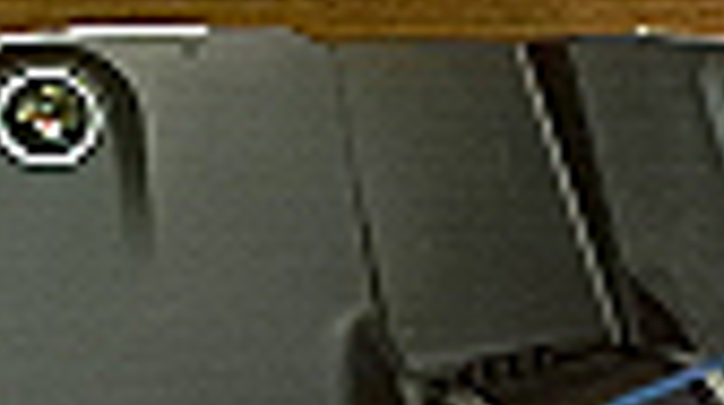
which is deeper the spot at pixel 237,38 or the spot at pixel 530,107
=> spot at pixel 530,107
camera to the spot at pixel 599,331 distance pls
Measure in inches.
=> 22.0
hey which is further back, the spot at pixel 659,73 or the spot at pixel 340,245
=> spot at pixel 659,73
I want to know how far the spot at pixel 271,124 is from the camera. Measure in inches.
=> 19.5
